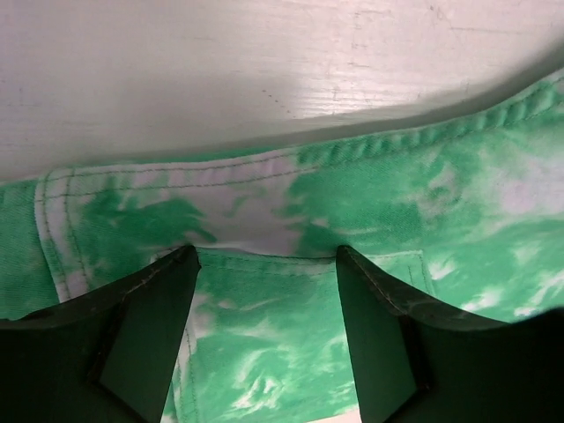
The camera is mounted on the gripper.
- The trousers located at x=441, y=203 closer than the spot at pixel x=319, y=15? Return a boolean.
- false
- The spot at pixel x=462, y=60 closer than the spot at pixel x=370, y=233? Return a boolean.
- true
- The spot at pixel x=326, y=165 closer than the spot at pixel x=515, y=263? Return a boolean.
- true
